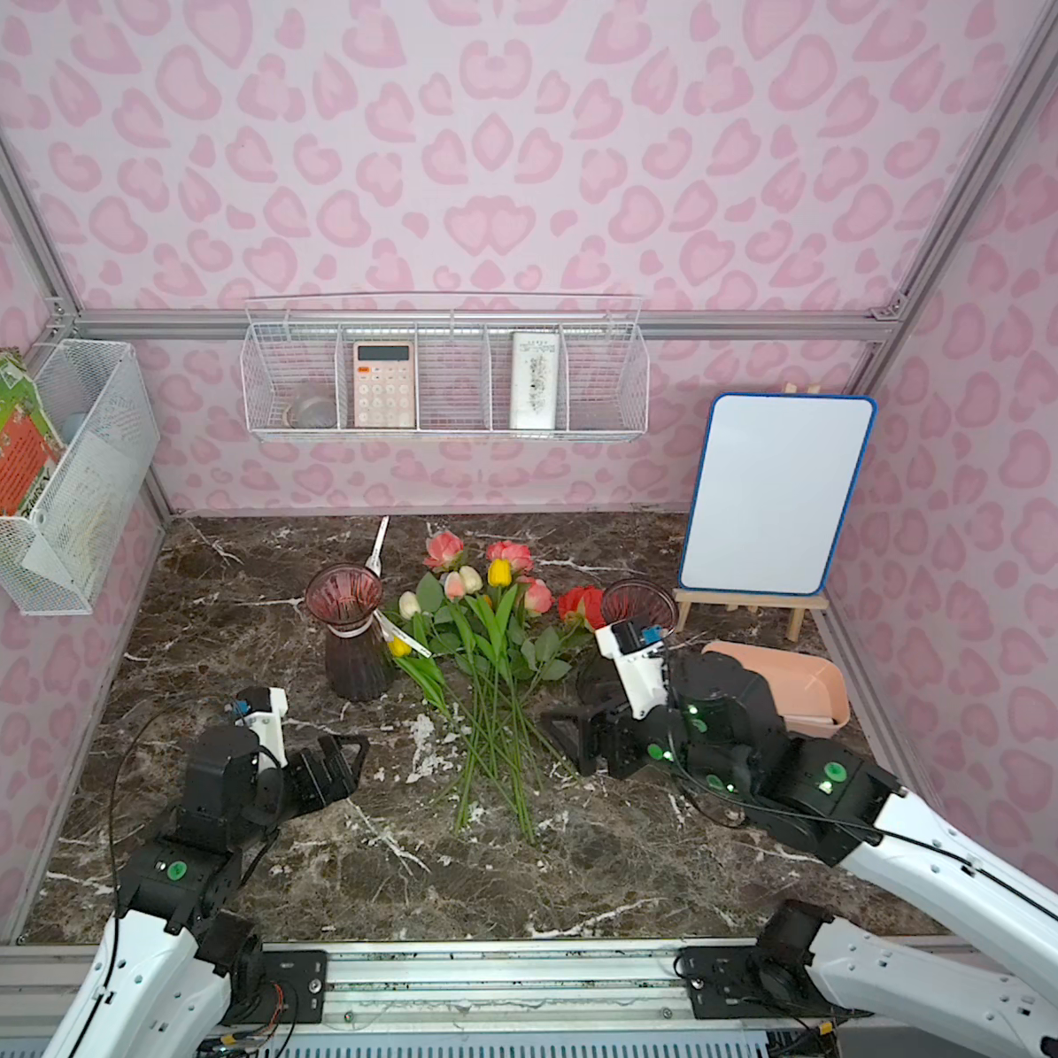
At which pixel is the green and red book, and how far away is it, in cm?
(0, 447), 73.8 cm
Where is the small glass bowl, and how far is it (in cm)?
(318, 412), 96.9 cm
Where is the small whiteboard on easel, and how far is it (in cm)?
(767, 525), 95.6 cm
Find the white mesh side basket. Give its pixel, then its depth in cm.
(52, 553), 73.2 cm
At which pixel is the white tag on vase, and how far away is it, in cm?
(403, 637), 94.9 cm
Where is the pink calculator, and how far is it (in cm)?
(383, 371), 95.8 cm
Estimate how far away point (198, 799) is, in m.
0.587
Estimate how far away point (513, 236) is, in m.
0.902
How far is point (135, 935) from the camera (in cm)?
51.7
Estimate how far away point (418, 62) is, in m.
0.759
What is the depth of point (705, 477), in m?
0.931
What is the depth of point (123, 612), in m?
1.143
